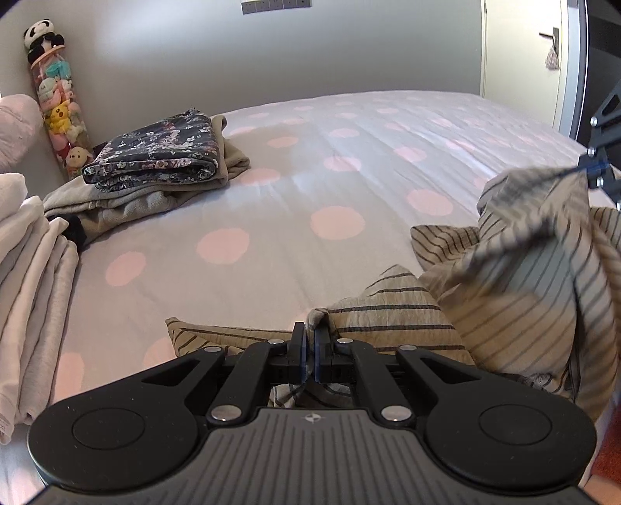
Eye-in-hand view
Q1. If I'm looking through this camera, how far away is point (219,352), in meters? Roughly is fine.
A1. 0.09 m

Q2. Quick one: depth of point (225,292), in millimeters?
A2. 293 mm

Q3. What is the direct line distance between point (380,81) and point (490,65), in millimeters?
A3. 901 mm

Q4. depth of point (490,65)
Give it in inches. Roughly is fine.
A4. 56 in

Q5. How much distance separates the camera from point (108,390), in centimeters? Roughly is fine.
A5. 6 cm

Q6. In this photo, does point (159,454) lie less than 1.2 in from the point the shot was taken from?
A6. no

